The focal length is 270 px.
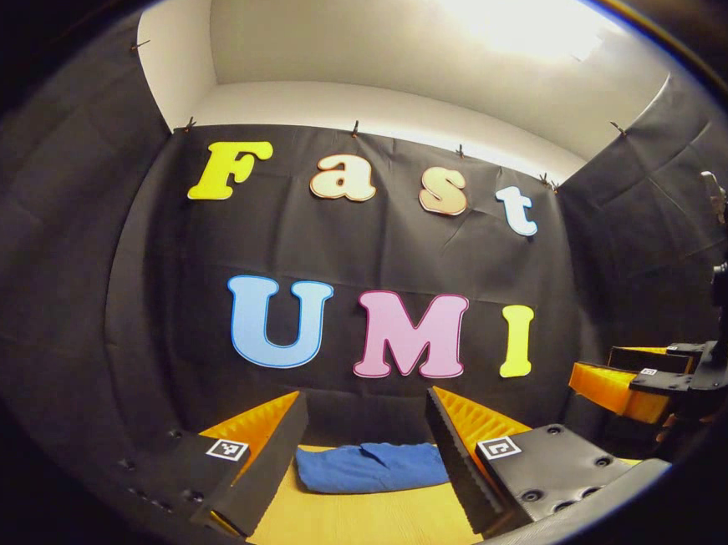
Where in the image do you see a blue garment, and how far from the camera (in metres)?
(371, 468), 0.540 metres

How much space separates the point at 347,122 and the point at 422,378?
163.2cm

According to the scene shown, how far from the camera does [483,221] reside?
0.99 metres

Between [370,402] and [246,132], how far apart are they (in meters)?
1.28

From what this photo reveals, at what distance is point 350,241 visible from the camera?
0.89 meters

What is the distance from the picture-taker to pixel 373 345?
0.79m

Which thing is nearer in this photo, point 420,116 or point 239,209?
point 239,209

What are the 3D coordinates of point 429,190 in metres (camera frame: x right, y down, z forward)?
(0.262, -0.377, 1.011)

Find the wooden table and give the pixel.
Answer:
(364, 526)

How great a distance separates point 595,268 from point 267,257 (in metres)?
1.33

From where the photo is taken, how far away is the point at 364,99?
1.52 metres

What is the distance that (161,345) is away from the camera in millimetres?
666

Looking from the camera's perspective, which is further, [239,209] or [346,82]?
[346,82]

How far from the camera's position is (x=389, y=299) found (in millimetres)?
841

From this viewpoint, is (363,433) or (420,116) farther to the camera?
(420,116)

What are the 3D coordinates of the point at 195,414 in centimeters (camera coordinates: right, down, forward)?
(-56.4, 53.1, 63.7)

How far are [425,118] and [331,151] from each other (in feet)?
3.42

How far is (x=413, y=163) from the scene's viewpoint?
3.408ft

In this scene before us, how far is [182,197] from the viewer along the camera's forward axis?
801 mm
